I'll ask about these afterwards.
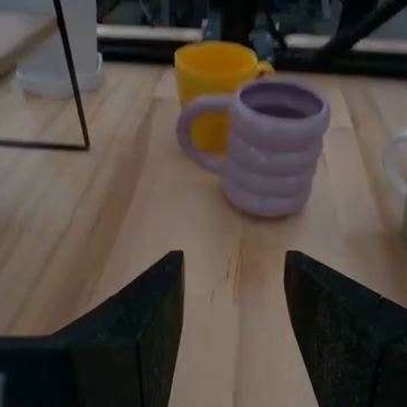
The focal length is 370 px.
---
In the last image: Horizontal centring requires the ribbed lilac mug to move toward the left.
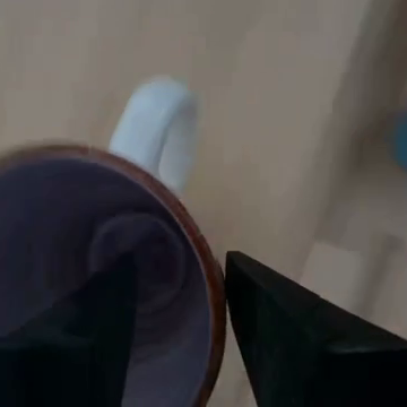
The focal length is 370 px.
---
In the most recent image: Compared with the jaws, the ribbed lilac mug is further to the left in the image.
